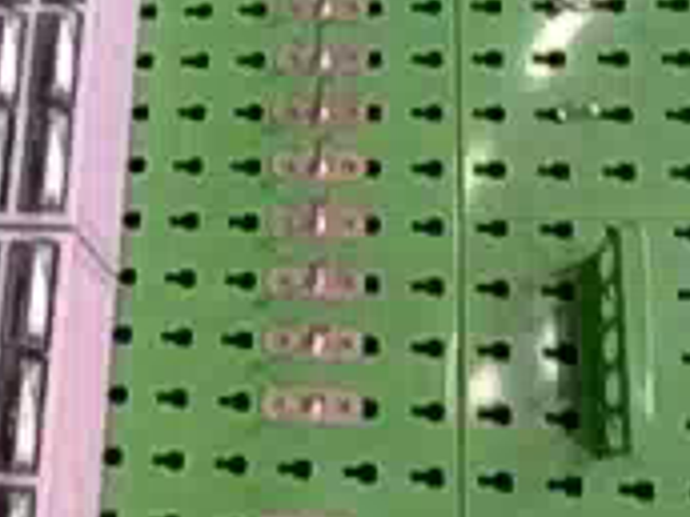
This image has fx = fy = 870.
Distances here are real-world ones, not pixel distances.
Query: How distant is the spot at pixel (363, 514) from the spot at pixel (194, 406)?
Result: They're about 15.4 cm apart.
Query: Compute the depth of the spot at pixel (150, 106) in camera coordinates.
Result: 75.5 cm.
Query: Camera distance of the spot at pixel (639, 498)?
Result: About 70.9 cm from the camera.
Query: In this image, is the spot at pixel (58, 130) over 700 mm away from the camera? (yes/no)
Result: No.
